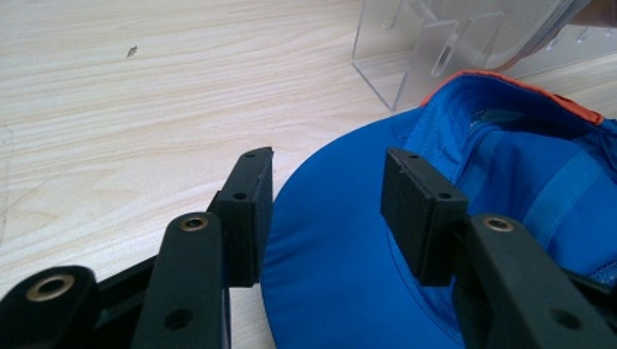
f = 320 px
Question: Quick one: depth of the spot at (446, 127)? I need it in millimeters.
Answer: 169 millimeters

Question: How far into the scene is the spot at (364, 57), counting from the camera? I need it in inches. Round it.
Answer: 11 inches

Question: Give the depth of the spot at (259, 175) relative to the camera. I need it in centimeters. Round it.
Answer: 9 centimeters

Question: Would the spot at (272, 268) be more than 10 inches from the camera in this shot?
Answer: no

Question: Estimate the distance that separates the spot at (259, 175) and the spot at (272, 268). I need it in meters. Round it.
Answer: 0.06 meters

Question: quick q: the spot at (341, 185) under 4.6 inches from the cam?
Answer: no

